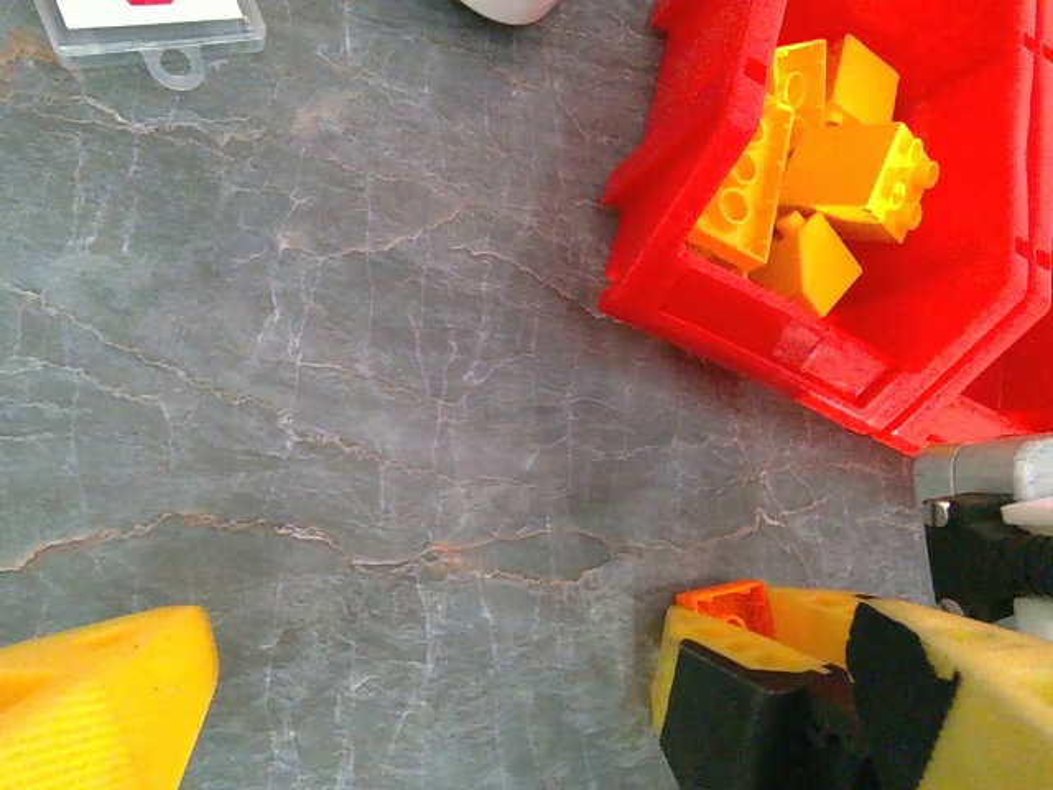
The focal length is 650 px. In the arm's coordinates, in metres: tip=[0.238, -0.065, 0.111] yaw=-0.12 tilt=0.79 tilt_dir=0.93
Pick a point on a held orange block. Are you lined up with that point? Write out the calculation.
Held orange block: at (728, 604)
Spot straight below the gripper: (371, 587)
Error right in the image ≈ 0.118 m
Error up in the image ≈ -0.009 m
Image right, in the arm's axes = (cos(yaw), sin(yaw)) = (cos(-0.12), sin(-0.12)) = (0.993, -0.120)
Image up, in the arm's axes = (-sin(yaw), cos(yaw)) = (0.120, 0.993)
Move = error right × image right + error up × image up = 0.118 × (0.993, -0.120) + (-0.009) × (0.120, 0.993) = (0.116, -0.023) m
Target = tip + move = (0.238, -0.065) + (0.116, -0.023) = (0.354, -0.088) m
Length of the move = √(0.116² + (-0.023)²) = 0.118 m
Lined up (within 0.02 m)? 0.118 ≥ 0.02, so no
